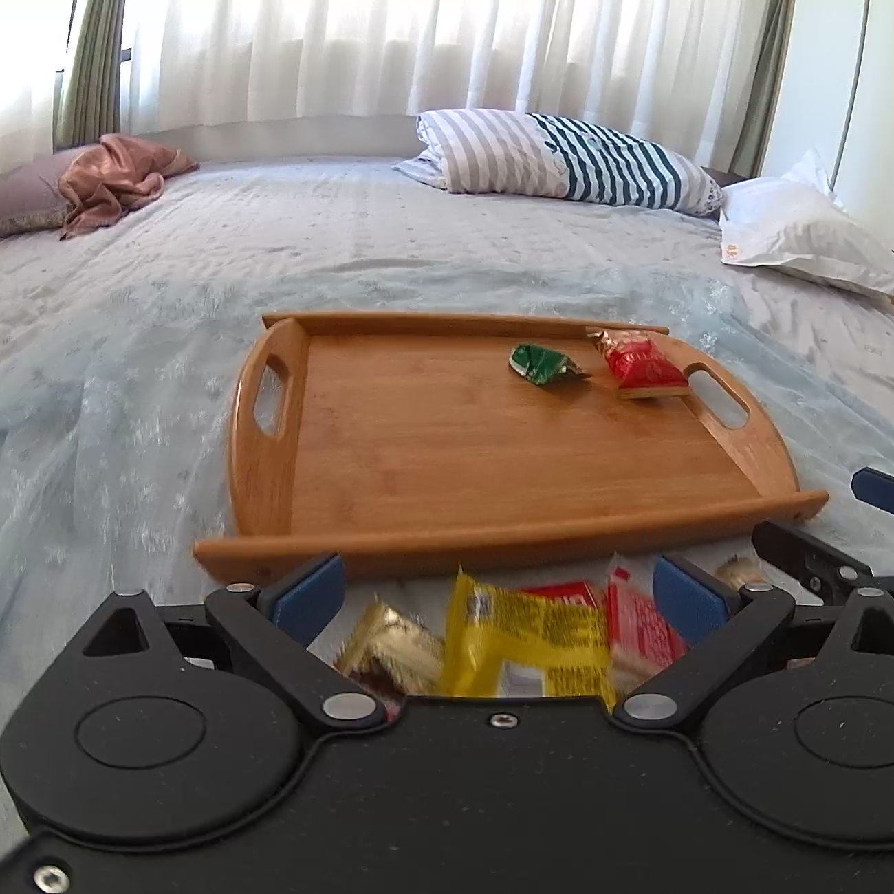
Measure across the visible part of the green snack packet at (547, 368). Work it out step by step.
Real size ≈ 5.2 cm
Opposite edges: (511, 355), (575, 378)
Apparent size = √((575 − 511)² + (378 − 355)²) = 68 px
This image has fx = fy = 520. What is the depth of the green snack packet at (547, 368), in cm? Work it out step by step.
Distance from the camera = focal length × real size ÷ apparent size = 520 × 5.2 ÷ 68 = 39.8 cm
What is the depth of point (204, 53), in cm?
104.5
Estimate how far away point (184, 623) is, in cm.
8.1
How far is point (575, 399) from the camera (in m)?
0.380
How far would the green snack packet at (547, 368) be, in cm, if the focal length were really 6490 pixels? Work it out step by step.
Distance from the camera = focal length × real size ÷ apparent size = 6490 × 5.2 ÷ 68 = 496.3 cm
